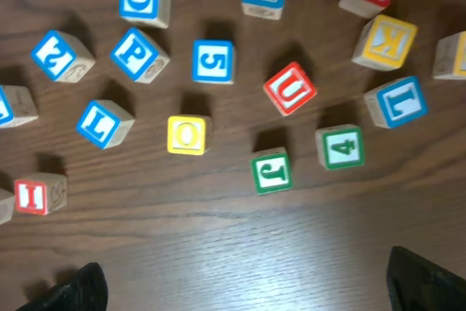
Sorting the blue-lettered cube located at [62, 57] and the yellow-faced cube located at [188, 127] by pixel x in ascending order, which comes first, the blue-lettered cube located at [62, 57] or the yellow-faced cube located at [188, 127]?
The blue-lettered cube
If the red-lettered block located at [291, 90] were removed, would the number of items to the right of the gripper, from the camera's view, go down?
Yes
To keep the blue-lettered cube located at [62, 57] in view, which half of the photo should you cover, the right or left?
Right
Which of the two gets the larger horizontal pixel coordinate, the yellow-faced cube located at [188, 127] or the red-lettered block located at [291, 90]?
The red-lettered block
